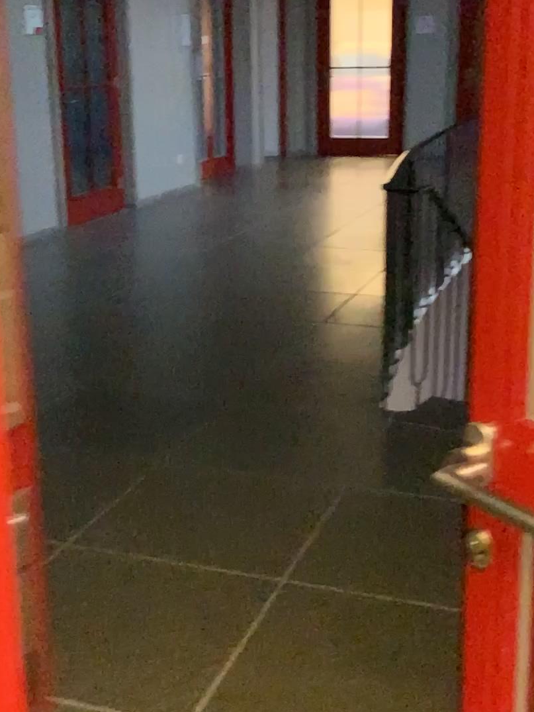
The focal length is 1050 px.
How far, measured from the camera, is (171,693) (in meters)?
2.43

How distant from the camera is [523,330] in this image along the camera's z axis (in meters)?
1.01

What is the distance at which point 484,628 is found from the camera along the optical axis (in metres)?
1.12

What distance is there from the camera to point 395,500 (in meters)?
3.48

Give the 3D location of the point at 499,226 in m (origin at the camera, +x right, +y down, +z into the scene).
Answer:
(0.22, -0.12, 1.00)

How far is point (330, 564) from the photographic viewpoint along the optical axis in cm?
305

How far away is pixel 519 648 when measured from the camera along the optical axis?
1.14 meters

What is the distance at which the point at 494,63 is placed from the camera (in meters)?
0.96

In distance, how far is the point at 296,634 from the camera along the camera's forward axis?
8.82 ft

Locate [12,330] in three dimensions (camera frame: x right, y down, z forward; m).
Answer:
(-0.13, -0.01, 0.54)

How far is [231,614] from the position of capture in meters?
2.78

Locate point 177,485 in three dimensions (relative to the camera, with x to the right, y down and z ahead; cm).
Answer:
(-30, 43, 357)
